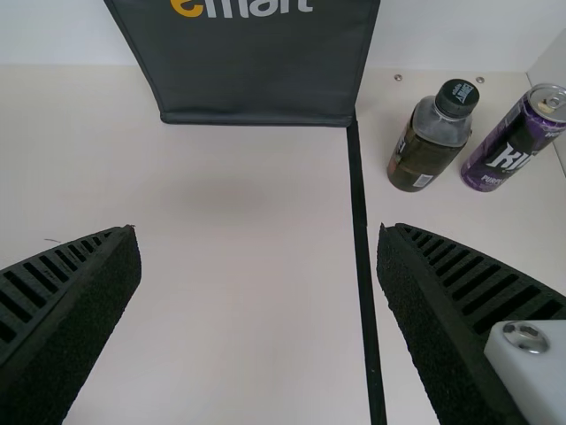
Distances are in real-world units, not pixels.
The point at <94, 243> and the point at <284, 350> are 34.7 centimeters apart.
The camera sees the point at <20, 333> at a depth of 6.7 centimeters.
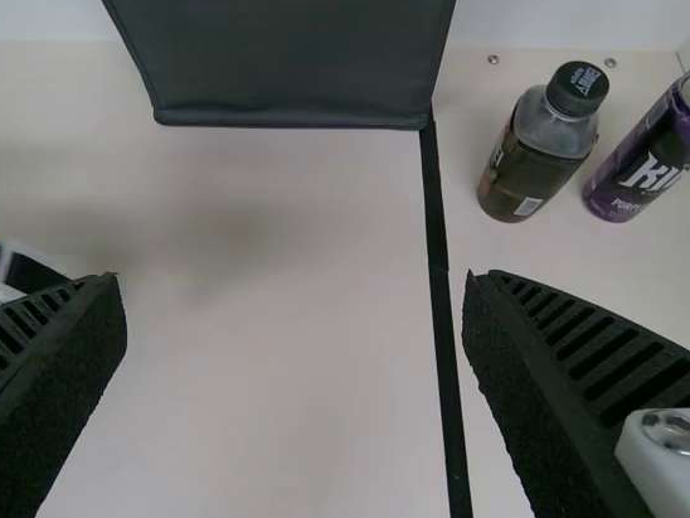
The point at <398, 499> and the point at <557, 311> are 34.8 centimeters apart.
The camera sees the point at <130, 363> at a depth of 42.7 centimeters.
